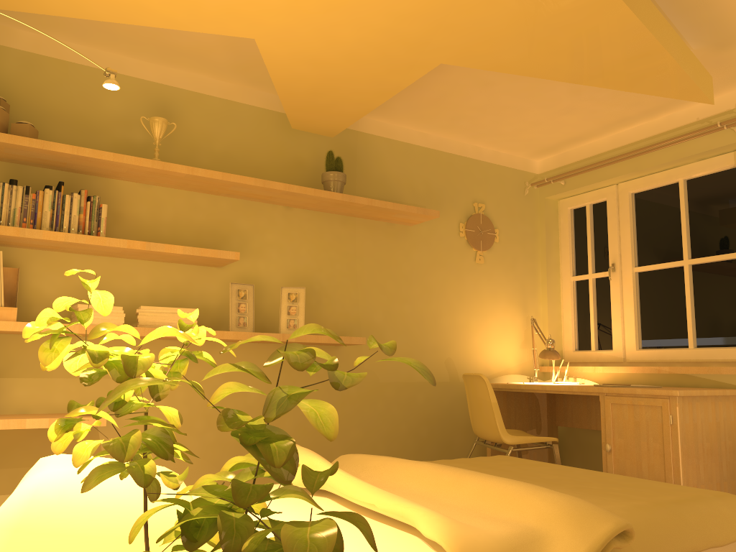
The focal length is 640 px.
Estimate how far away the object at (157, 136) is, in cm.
323.0
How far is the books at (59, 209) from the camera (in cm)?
293.4
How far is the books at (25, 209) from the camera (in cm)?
286.2
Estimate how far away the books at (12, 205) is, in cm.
284.3
